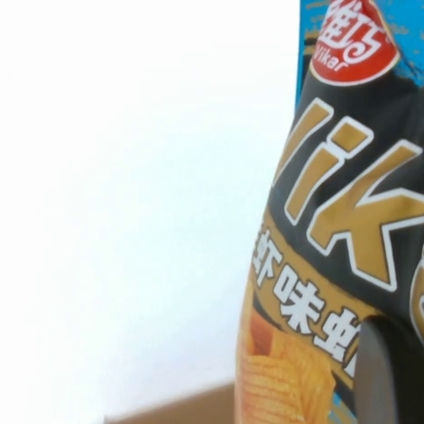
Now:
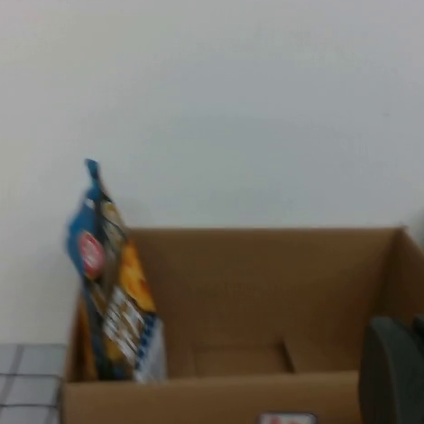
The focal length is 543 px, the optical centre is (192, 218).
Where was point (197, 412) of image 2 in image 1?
out of view
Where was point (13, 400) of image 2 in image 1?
out of view
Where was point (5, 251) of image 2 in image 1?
out of view
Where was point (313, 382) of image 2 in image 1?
out of view
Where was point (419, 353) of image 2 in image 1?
on the gripper
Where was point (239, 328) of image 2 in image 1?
out of view
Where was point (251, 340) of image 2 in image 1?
out of view
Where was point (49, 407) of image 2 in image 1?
out of view
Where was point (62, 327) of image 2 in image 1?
out of view
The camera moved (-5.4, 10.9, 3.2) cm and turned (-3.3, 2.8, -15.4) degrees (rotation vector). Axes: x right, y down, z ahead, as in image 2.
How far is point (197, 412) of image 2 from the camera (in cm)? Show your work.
In image 1: out of view, so can't triangulate
Estimated depth: about 33.2 cm
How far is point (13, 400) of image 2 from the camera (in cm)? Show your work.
In image 1: out of view, so can't triangulate
Estimated depth: about 51.0 cm
